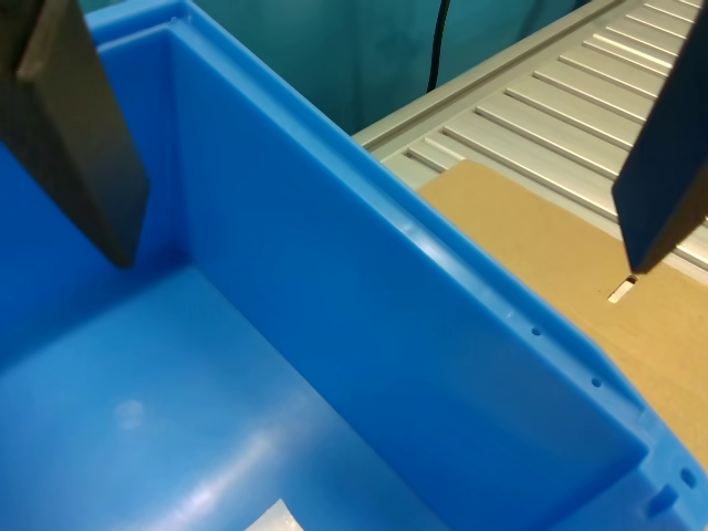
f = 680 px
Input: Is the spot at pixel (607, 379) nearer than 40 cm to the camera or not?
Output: yes
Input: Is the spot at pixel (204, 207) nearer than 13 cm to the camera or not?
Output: no
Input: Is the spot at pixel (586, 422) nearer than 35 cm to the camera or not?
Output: yes
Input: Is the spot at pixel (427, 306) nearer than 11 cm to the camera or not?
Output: no
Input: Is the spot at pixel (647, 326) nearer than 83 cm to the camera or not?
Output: yes
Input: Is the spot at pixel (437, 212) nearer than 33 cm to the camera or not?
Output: yes
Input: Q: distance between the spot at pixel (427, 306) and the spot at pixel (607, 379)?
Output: 5.6 cm
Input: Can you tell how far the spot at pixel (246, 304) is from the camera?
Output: 31.1 cm
